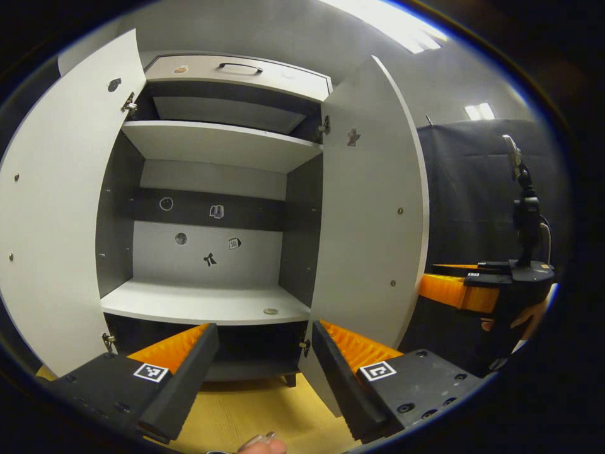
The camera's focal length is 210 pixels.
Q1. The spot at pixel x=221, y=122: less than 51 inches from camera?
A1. yes

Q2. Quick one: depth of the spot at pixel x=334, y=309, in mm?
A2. 365

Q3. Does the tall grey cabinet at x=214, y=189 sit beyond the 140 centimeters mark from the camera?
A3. no

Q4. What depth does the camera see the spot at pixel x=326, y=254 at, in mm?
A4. 421

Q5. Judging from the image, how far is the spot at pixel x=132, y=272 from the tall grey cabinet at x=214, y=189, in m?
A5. 0.421

